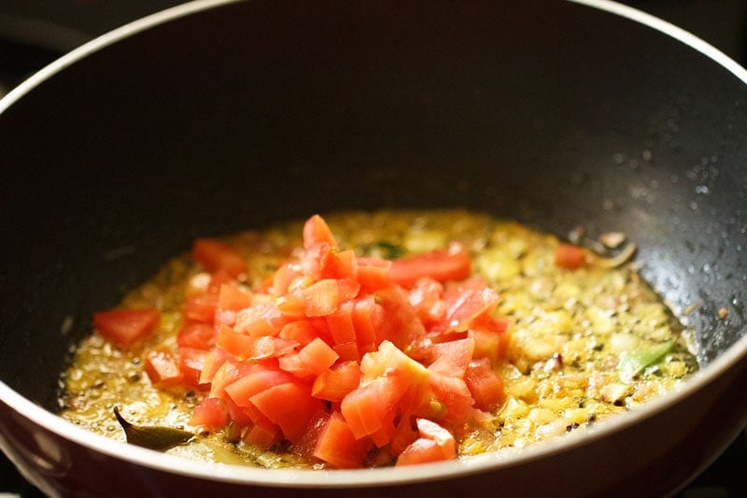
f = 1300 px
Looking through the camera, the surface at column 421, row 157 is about 423mm away.
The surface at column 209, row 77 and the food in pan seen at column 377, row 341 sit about 111mm from each other.
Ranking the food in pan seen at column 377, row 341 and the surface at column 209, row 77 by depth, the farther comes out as the surface at column 209, row 77.
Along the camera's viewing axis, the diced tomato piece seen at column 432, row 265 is 392mm out.
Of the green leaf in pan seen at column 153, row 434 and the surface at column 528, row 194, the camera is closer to the green leaf in pan seen at column 153, row 434.
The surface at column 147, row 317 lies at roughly 386mm from the camera.
